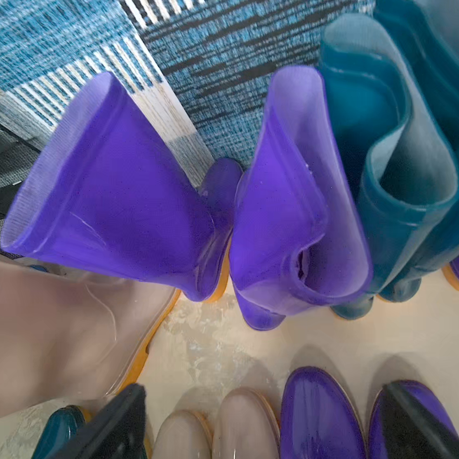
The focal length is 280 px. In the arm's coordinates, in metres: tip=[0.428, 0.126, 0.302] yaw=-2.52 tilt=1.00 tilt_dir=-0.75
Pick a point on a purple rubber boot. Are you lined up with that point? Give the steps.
Purple rubber boot: pixel (323, 457)
Going straight down, the gripper lands at: (331, 409)
Error right in the picture ≈ -0.011 m
Error up in the picture ≈ -0.040 m
Picture right, in the arm's axes = (cos(yaw), sin(yaw)) = (cos(-2.52), sin(-2.52)) = (-0.813, -0.582)
Picture up, in the arm's axes = (-sin(yaw), cos(yaw)) = (0.582, -0.813)
Move = error right × picture right + error up × picture up = -0.011 × (-0.813, -0.582) + (-0.040) × (0.582, -0.813) = (-0.014, 0.039) m
Target = tip + move = (0.428, 0.126) + (-0.014, 0.039) = (0.414, 0.165) m
Distance to move = √((-0.014)² + 0.039²) = 0.041 m
Lined up (within 0.02 m)? 0.041 ≥ 0.02, so no
